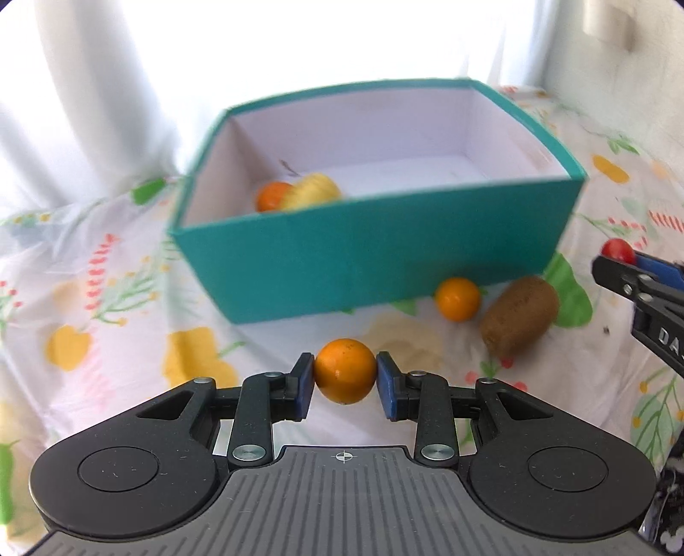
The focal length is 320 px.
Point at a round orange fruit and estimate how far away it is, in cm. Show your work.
Pixel: (345, 367)
Opposite edges: (345, 338), (345, 404)
Size in the image = 404 − 338 = 66 px
Real size ≈ 2.9 cm
Depth = focal length × real size / size in the image = 320 × 2.9 / 66 = 14.1 cm
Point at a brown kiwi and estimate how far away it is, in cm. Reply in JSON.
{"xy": [526, 309], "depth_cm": 19.8}
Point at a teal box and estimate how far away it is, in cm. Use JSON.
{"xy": [473, 197], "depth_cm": 17.3}
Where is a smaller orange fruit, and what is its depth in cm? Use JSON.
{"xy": [457, 296], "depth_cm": 22.1}
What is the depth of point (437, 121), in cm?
33.5
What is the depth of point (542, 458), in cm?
5.1
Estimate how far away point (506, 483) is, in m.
0.047
